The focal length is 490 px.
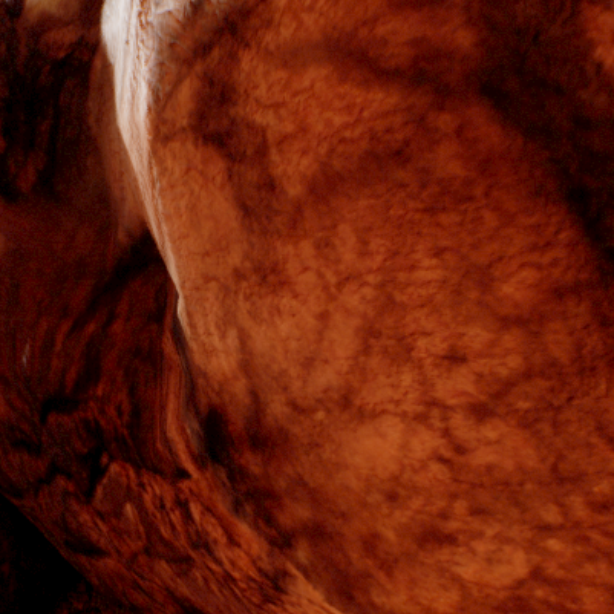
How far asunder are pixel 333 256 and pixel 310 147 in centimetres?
67

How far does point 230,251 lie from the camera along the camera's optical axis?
3462 mm

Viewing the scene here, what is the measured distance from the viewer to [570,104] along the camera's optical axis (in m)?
2.57

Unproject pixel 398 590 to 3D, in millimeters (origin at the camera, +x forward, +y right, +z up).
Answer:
(3717, 658, -2113)

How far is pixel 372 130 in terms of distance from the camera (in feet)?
9.24

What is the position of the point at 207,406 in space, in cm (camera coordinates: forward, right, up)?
(416, -88, -87)

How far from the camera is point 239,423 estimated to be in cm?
397

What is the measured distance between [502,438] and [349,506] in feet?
4.08

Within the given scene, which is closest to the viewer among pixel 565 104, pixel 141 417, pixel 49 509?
pixel 565 104

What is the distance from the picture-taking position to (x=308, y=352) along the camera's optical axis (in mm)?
3323

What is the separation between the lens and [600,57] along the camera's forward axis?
2.63m

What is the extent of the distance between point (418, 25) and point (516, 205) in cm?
111

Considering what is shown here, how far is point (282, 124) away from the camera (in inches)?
122

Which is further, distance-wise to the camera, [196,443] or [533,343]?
[196,443]

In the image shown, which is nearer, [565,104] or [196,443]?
[565,104]

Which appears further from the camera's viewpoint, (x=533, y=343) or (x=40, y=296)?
(x=40, y=296)

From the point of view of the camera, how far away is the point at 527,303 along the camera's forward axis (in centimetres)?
269

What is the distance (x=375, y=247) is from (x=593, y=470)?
167cm

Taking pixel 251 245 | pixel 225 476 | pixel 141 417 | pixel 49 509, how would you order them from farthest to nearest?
pixel 49 509, pixel 141 417, pixel 225 476, pixel 251 245

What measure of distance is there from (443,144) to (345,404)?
1.68m

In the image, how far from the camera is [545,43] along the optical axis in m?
2.64

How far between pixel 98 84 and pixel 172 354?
341cm

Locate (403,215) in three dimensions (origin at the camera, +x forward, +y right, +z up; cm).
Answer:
(284, 51, 51)
